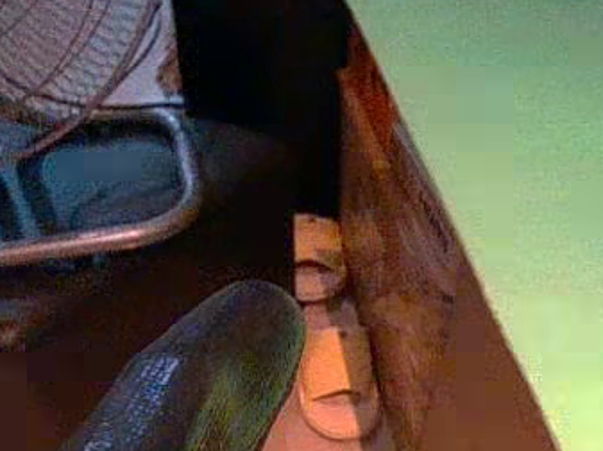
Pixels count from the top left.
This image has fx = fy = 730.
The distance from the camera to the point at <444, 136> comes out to 36.4 cm.
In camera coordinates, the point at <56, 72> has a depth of 64.7 cm.
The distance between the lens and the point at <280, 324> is 9.8 cm.
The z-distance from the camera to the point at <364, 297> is 85.5 cm.
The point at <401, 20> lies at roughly 45.9 cm from the camera.
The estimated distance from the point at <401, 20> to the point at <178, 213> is 27.5 cm.
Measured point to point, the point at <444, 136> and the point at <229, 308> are 28.7 cm apart.
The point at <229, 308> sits 9.4 cm from the camera.
